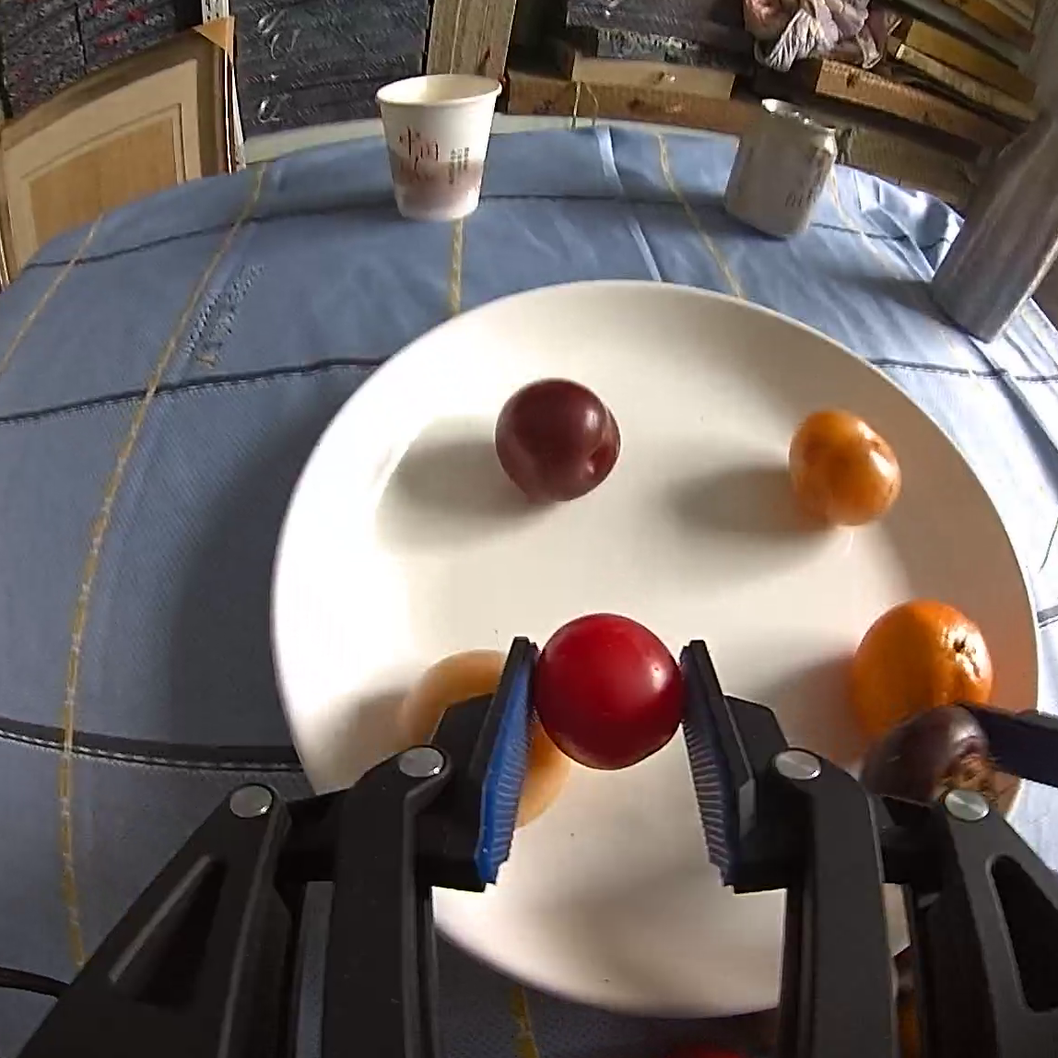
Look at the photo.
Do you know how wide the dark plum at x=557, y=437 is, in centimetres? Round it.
About 4 cm across.
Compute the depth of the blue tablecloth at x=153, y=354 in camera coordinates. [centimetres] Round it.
Depth: 21 cm.
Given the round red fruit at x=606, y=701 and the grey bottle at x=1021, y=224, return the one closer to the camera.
The round red fruit is closer to the camera.
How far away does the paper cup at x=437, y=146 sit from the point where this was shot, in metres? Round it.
The paper cup at x=437, y=146 sits about 0.26 m away.
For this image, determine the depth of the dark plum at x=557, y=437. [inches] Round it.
Around 7 in.
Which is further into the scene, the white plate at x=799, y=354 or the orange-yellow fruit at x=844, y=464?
My answer is the white plate.
